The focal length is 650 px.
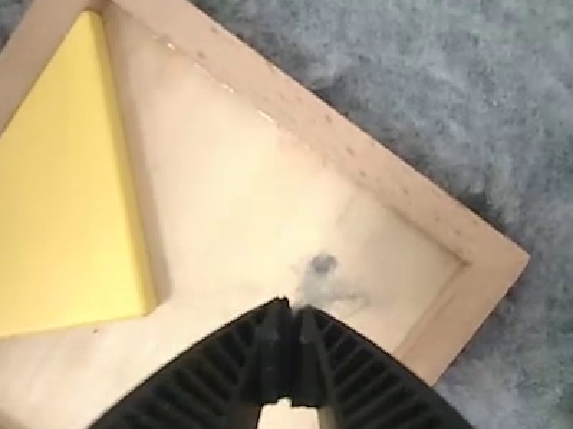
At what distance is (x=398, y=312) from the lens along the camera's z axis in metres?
0.155

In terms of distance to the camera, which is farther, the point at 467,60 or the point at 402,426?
the point at 467,60

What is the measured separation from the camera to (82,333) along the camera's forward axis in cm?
16.2

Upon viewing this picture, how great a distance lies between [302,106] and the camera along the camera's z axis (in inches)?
5.61

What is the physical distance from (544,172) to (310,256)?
5.9 cm

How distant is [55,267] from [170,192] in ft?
0.099

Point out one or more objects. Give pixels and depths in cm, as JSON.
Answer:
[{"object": "yellow triangle", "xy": [49, 220], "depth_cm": 14.9}, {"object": "bare tray floor", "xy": [250, 204], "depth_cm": 15.3}]

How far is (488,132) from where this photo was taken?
0.148m

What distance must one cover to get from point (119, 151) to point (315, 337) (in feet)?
0.211

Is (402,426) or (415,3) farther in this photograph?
(415,3)

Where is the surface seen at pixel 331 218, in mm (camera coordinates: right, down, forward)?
(11, 1, 153)

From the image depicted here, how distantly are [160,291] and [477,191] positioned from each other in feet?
0.261

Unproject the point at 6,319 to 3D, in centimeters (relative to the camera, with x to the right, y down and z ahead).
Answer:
(-6.3, 2.4, 15.3)

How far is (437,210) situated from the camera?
143 mm

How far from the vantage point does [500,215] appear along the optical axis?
0.150 metres

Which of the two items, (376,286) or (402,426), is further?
(376,286)

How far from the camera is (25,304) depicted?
0.152m

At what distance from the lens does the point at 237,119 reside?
5.93 inches
